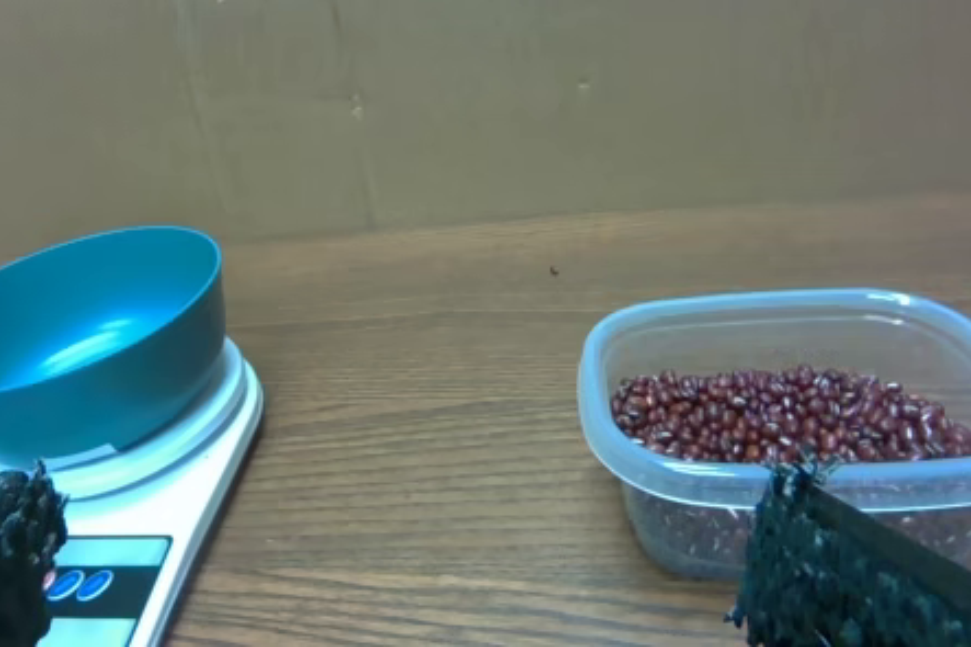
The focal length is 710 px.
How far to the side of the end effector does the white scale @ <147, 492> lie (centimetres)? 13.1 centimetres left
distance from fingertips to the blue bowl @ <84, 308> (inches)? 16.0 inches
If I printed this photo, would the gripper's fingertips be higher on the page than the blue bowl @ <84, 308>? no
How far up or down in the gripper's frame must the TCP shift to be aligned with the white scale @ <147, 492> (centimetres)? 18.1 centimetres down
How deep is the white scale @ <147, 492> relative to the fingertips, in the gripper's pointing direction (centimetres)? 19.3 centimetres
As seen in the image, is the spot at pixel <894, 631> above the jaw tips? no
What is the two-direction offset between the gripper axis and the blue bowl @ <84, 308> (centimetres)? 20.8 centimetres left and 14.7 centimetres down
